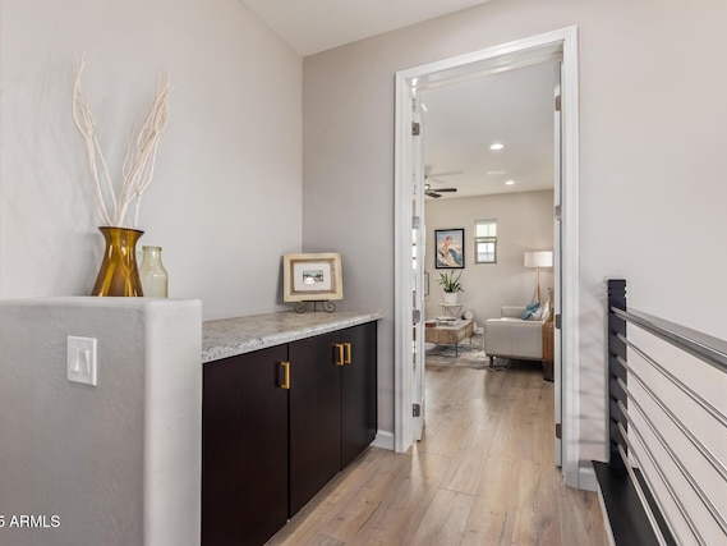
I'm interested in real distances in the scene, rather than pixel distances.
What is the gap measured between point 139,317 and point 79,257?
672mm

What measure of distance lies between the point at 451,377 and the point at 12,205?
386cm

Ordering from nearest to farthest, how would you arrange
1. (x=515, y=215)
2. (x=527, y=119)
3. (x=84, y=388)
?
(x=84, y=388), (x=527, y=119), (x=515, y=215)

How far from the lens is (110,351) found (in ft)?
3.21

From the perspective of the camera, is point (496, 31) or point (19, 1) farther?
point (496, 31)

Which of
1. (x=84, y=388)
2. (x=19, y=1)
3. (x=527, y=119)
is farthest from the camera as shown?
(x=527, y=119)

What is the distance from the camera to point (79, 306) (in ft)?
3.38

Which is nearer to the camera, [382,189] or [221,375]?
[221,375]

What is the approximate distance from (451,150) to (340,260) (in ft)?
9.85

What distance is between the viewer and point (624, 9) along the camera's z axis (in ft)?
6.08

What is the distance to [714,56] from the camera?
1.69 metres

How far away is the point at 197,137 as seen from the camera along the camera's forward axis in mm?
1914

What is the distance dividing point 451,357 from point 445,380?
47.4 inches

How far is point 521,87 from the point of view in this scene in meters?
3.13

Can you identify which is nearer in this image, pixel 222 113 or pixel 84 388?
pixel 84 388

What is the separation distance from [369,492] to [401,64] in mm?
2485

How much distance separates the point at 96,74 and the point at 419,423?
8.20 feet

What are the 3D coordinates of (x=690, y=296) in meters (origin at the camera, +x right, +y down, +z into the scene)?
(1.55, 0.11, 1.72)

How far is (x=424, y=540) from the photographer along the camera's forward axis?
5.10ft

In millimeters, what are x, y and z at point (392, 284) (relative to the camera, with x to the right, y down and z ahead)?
(191, 73, 2393)

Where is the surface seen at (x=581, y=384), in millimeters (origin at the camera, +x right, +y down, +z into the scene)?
(1134, 575, 1908)

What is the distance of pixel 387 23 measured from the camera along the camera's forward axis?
92.4 inches

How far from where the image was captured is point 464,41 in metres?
2.21
